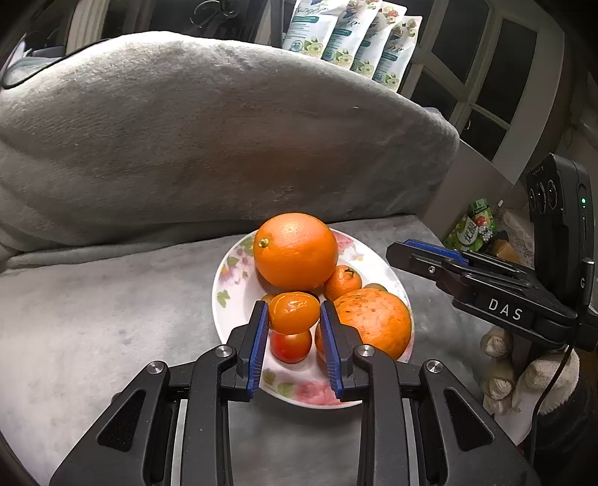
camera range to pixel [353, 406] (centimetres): 14.8
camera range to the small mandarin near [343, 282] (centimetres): 19.9
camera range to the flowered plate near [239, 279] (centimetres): 18.5
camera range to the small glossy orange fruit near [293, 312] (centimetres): 11.2
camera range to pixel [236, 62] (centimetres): 12.4
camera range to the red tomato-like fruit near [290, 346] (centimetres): 15.0
